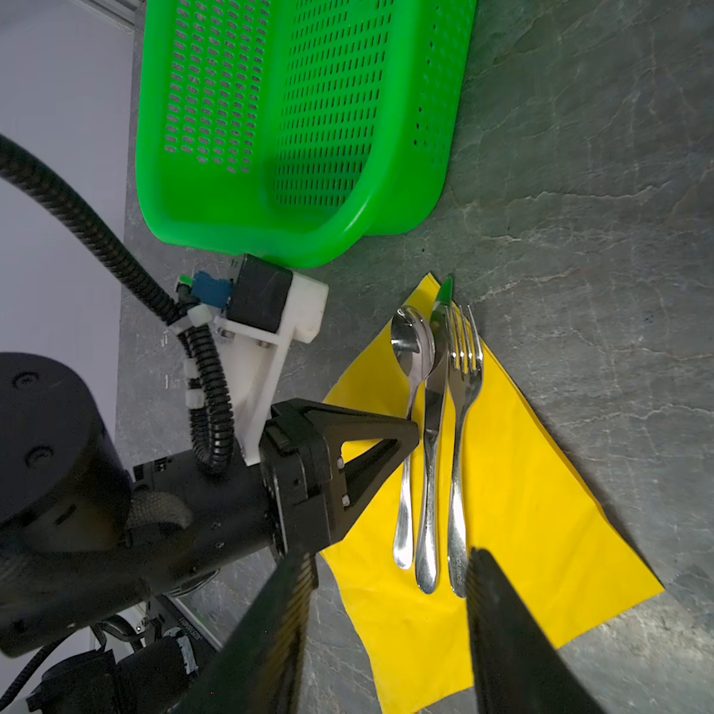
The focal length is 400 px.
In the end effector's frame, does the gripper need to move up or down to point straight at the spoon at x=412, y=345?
Move the gripper down.
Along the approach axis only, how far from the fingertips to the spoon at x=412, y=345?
16.8 centimeters along the approach axis.
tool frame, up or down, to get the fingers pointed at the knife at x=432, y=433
Go down.
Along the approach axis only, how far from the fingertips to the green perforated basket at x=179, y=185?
28.7 centimeters along the approach axis.
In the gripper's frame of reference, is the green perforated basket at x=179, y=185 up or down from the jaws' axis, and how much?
It's 4.8 centimeters up in the gripper's frame.
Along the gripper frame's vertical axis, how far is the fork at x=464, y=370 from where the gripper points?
It's 3.7 centimeters down.
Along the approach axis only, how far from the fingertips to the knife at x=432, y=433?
14.4 centimeters along the approach axis.
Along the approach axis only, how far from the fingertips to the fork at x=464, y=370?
15.0 centimeters along the approach axis.
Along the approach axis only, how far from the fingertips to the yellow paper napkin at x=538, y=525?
8.9 centimeters along the approach axis.
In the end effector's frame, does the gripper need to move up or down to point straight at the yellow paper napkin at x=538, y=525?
Move the gripper down.
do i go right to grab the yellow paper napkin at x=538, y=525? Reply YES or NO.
YES
